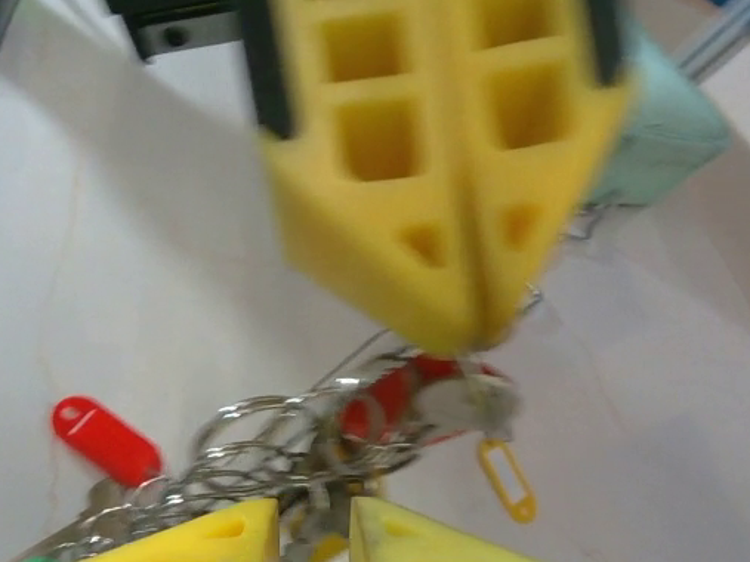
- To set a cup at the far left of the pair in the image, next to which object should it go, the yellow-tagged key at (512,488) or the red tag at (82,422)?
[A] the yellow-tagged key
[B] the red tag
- [B]
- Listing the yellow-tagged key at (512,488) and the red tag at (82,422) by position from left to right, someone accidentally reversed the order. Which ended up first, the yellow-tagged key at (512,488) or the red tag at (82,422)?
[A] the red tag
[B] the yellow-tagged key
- [B]
